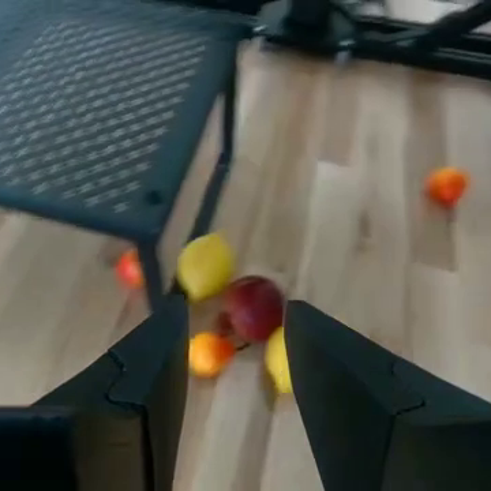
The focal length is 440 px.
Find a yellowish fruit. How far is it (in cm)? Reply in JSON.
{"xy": [205, 263], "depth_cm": 34.1}
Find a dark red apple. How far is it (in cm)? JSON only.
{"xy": [254, 295], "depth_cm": 32.0}
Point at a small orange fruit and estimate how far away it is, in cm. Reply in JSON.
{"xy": [212, 348], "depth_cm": 31.6}
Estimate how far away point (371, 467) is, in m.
0.07
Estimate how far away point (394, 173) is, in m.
0.45
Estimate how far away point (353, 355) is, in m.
0.07
